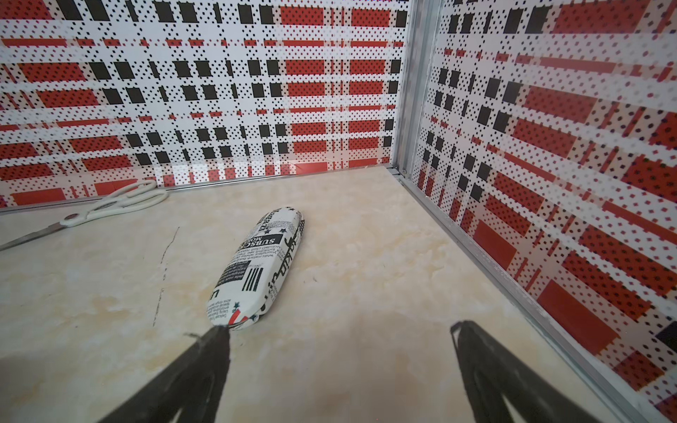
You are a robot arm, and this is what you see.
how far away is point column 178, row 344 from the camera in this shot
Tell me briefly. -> The distance from the camera to point column 178, row 344 is 21.8 cm.
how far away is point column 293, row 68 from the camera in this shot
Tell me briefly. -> The distance from the camera to point column 293, row 68 is 41.9 cm.
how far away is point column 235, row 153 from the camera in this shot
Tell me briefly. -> The distance from the camera to point column 235, row 153 is 47.0 cm.
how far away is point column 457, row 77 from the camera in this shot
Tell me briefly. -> The distance from the camera to point column 457, row 77 is 37.5 cm.
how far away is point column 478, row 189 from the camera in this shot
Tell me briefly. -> The distance from the camera to point column 478, row 189 is 36.2 cm.
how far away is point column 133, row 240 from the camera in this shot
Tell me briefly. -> The distance from the camera to point column 133, row 240 is 33.3 cm.
